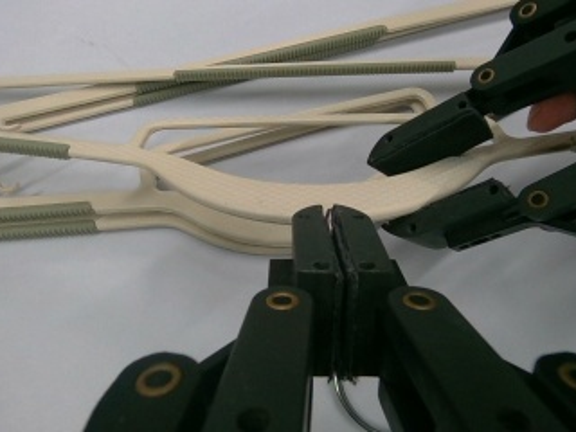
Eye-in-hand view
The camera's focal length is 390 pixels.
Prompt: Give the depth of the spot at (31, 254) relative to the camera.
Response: 18.3 cm

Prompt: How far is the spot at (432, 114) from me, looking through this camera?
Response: 12.4 cm

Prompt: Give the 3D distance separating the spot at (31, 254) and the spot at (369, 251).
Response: 17.2 cm

